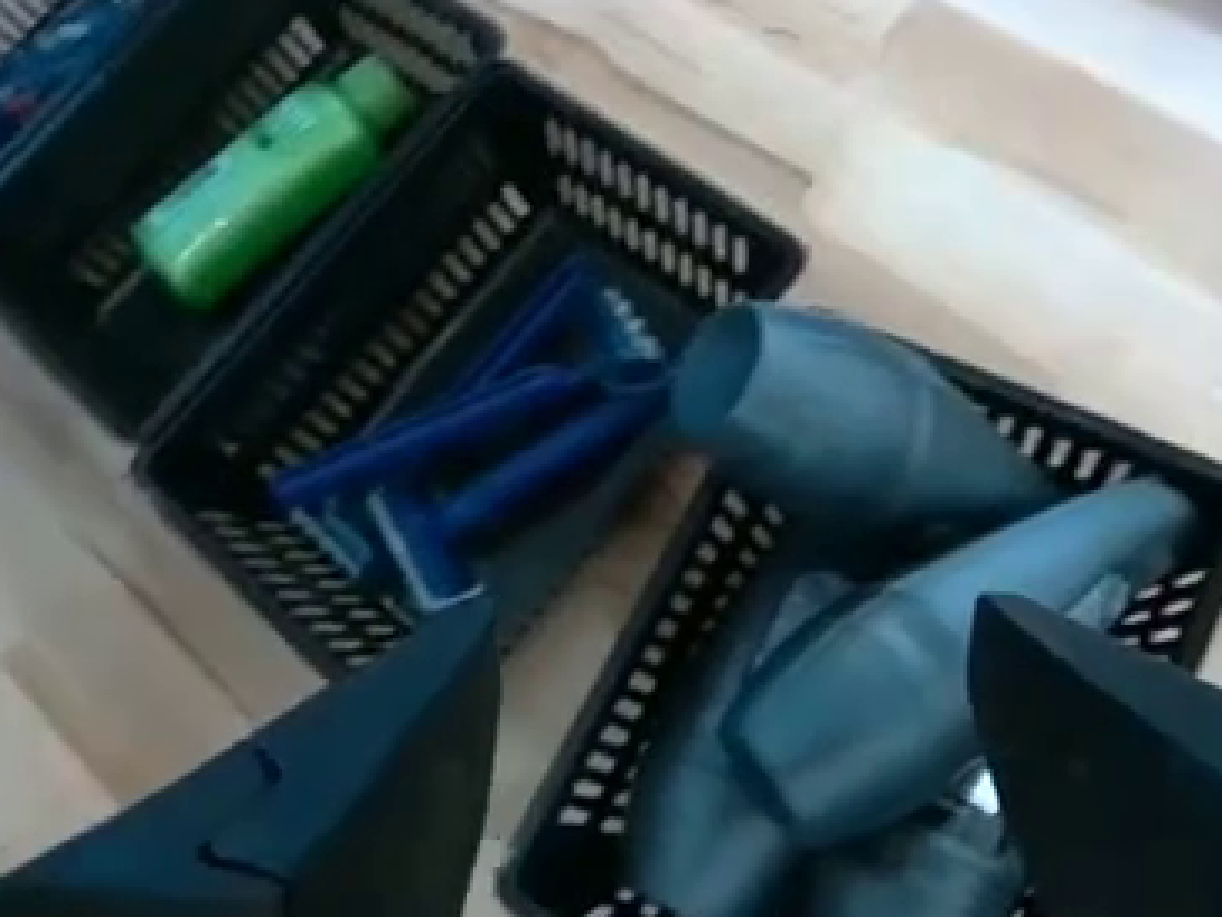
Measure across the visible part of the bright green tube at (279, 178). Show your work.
Physical size: about 9.8 cm
Edge pixels: (162, 278), (398, 78)
Apparent size = sqrt((398 - 162)^2 + (278 - 78)^2) = 309 px
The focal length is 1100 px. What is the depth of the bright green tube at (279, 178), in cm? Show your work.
Depth = focal length * physical size / apparent size = 1100 * 9.8 / 309 = 34.9 cm
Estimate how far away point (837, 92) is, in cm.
34.6
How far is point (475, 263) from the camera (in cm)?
33.9
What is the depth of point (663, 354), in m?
0.32
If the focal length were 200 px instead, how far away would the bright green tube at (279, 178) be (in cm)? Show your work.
Depth = focal length * physical size / apparent size = 200 * 9.8 / 309 = 6.3 cm
